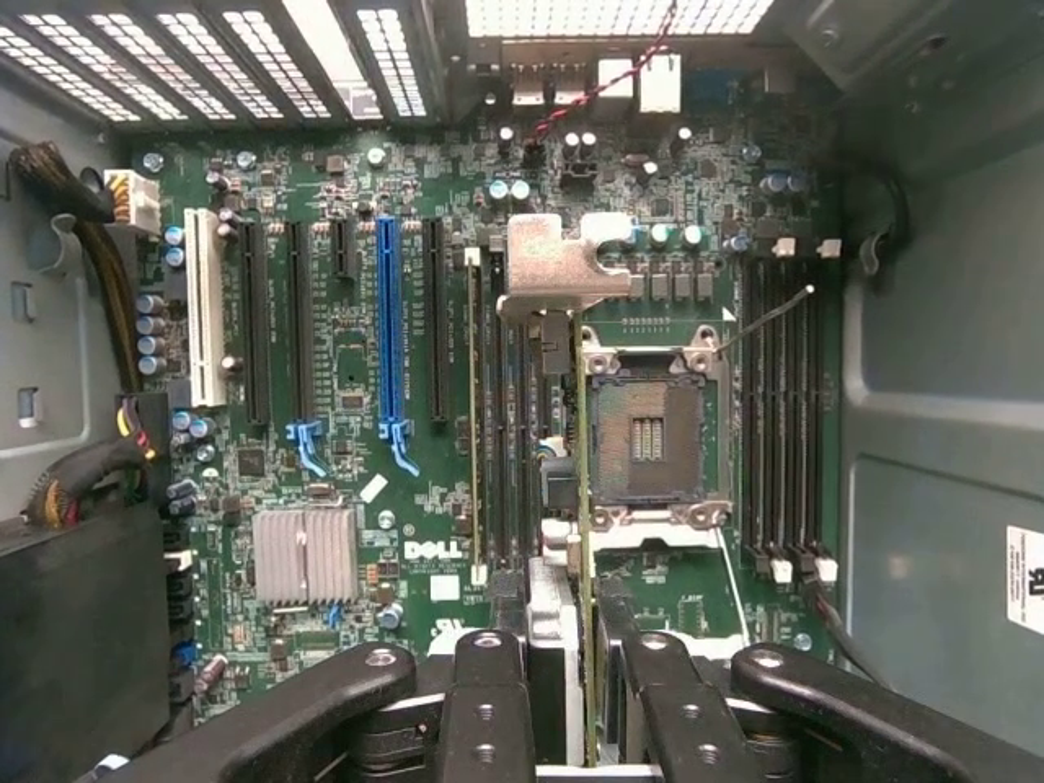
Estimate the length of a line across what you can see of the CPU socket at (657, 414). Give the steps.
Real span ≈ 8.8 cm
Edge pixels: (656, 346), (661, 540)
Apparent span = √((661 - 656)² + (540 - 346)²) = 194 px
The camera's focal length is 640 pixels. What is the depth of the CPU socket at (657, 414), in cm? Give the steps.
Distance from the camera = focal length × real span / apparent span = 640 × 8.8 / 194 = 29.0 cm
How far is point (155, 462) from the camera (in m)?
0.275
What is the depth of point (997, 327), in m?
0.209
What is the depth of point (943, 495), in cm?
23.3
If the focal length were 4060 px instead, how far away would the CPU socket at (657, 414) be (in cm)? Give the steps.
Distance from the camera = focal length × real span / apparent span = 4060 × 8.8 / 194 = 184.2 cm
